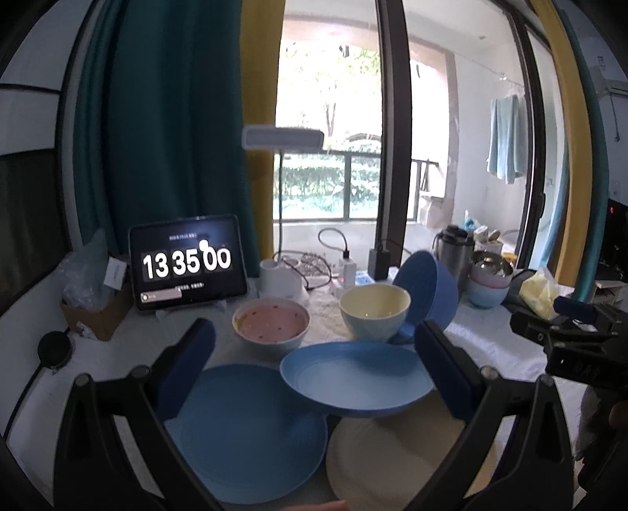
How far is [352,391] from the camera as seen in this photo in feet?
0.90

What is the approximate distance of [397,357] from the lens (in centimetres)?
31.6

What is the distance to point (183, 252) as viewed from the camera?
1.442 feet

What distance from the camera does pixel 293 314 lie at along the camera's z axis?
1.285ft

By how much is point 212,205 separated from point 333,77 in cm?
165.9

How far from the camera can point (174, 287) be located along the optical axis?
0.42 meters

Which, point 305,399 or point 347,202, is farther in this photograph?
point 347,202

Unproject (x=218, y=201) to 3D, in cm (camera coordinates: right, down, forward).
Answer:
(-19.7, -10.9, 47.3)

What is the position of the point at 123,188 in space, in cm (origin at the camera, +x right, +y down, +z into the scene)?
(-42.5, -14.7, 40.5)

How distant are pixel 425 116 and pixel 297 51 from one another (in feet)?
4.33

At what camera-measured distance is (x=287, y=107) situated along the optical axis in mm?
1622

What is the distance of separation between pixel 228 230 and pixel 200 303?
162 mm

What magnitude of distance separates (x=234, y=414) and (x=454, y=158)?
2536mm

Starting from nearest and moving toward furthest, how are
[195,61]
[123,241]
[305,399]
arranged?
[305,399]
[195,61]
[123,241]

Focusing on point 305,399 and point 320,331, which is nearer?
point 305,399

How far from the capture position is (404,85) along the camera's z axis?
523mm

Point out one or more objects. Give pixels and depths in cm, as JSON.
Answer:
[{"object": "pink bowl", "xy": [271, 322], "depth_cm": 39.5}, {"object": "deeper blue plate", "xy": [357, 377], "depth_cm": 29.9}]

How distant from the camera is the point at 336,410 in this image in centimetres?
18.4
